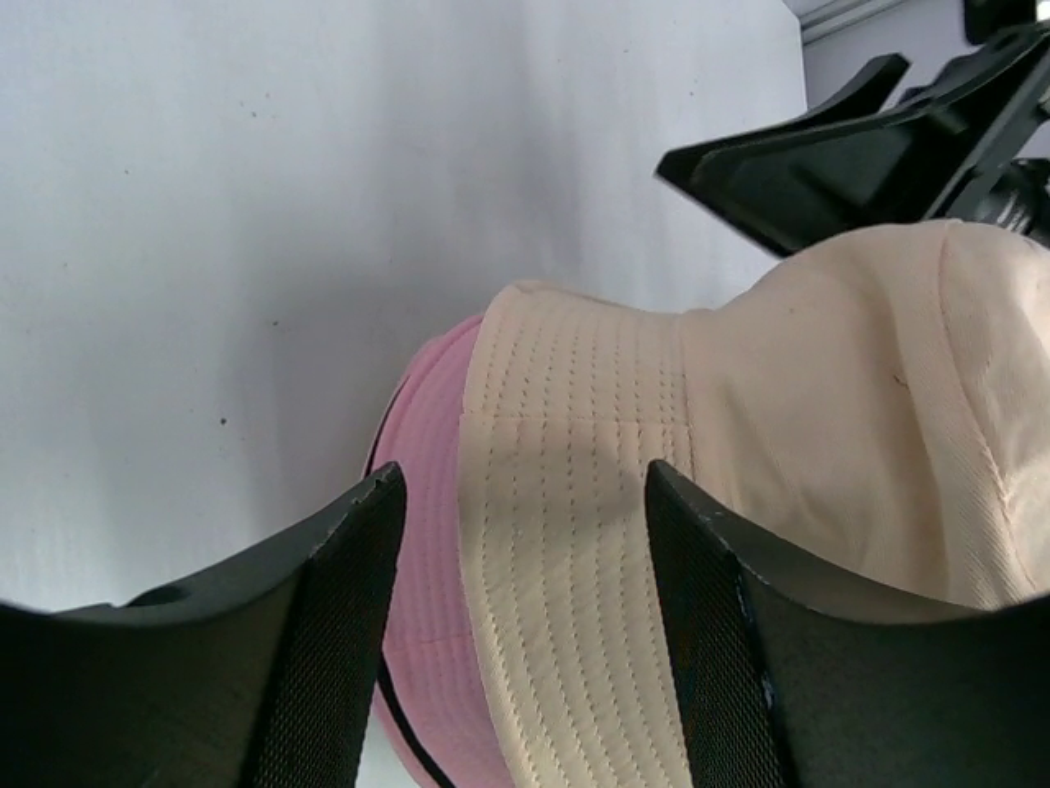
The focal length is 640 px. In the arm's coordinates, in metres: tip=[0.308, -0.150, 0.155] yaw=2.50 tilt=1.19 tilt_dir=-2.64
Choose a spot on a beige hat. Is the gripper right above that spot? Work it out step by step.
Beige hat: pixel (858, 406)
Where the gripper would land: (467, 472)
Offset right in the picture ≈ 0.059 m
Offset up in the picture ≈ 0.016 m
Picture right, in the arm's axes = (cos(yaw), sin(yaw)) = (cos(2.50), sin(2.50)) = (-0.801, 0.598)
Picture up, in the arm's axes = (-sin(yaw), cos(yaw)) = (-0.598, -0.801)
Move = offset right × picture right + offset up × picture up = 0.059 × (-0.801, 0.598) + 0.016 × (-0.598, -0.801) = (-0.057, 0.022) m
Target = tip + move = (0.308, -0.150) + (-0.057, 0.022) = (0.251, -0.128) m
Length of the move = √((-0.057)² + 0.022²) = 0.061 m
Lined up (within 0.02 m)? 0.061 ≥ 0.02, so no
